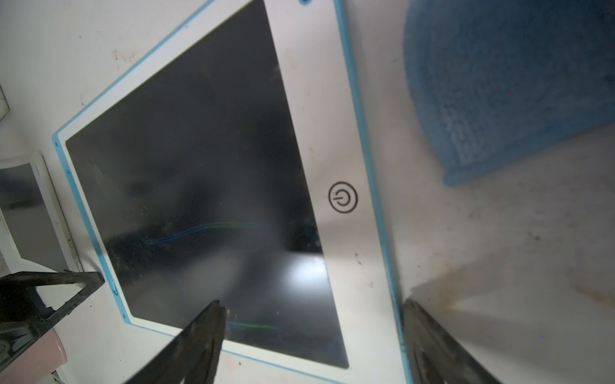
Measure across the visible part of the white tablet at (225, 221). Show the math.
Actual size ~ 19.2 cm
Endpoints: (188, 19), (251, 358)
Size in pixels = sqrt((251 - 188)**2 + (358 - 19)**2) = 345 px
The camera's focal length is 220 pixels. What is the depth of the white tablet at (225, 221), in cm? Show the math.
Depth = focal length * actual size / size in pixels = 220 * 19.2 / 345 = 12.2 cm
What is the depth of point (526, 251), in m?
0.07
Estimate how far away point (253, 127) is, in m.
0.10
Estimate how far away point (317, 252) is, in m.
0.11
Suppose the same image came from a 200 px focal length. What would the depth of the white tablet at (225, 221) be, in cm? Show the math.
Depth = focal length * actual size / size in pixels = 200 * 19.2 / 345 = 11.1 cm
